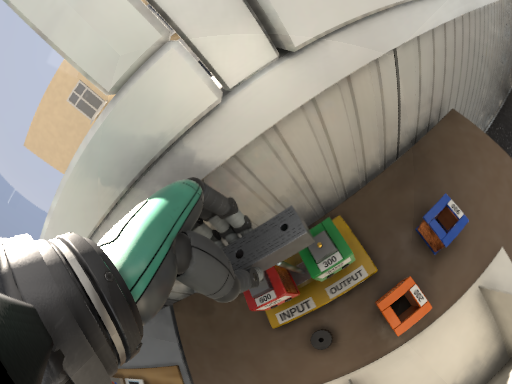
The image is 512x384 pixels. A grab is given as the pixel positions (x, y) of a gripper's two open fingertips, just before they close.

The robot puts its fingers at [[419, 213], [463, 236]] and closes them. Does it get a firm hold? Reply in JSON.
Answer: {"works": true}

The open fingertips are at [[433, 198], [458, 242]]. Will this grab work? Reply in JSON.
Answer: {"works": true}

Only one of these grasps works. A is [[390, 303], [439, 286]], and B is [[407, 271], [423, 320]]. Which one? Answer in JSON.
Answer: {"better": "B", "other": "finger_hits_object"}

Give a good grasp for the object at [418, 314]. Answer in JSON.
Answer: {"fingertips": [[379, 322], [422, 287]]}

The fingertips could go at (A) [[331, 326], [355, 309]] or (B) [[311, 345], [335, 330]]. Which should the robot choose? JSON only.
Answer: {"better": "B", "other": "misses"}

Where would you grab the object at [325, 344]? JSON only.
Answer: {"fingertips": [[311, 326], [334, 349]]}

